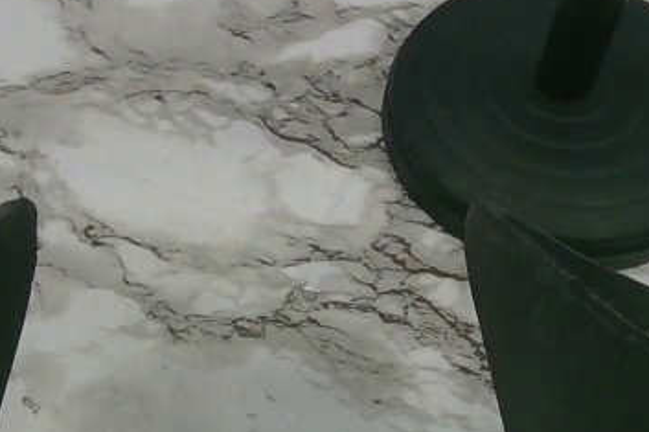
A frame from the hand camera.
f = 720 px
Relative to the end effector, the small black clip stand seen at x=600, y=133 falls on the right.
The axial distance from the jaws to the small black clip stand seen at x=600, y=133 is 5.5 centimetres.
